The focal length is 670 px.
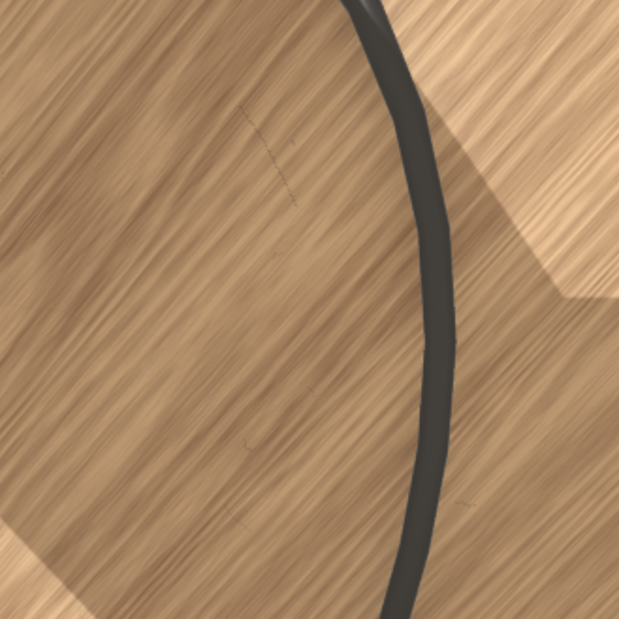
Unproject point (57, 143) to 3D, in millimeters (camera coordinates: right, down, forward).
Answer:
(-49, -32, 138)

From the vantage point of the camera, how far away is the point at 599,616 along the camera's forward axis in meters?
0.137

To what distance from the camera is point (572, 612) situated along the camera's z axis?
138 mm

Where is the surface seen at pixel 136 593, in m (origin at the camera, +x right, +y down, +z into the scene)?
(-0.037, 0.062, 0.141)

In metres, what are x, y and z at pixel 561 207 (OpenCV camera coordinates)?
(0.051, -0.020, 0.134)

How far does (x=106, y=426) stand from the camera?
5.51 inches

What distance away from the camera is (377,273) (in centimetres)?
13.6

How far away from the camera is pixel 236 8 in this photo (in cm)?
13.5

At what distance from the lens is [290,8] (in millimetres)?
135

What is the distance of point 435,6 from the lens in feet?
0.439

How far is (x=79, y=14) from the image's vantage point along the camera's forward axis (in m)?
0.137

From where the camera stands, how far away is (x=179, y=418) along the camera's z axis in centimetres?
13.9
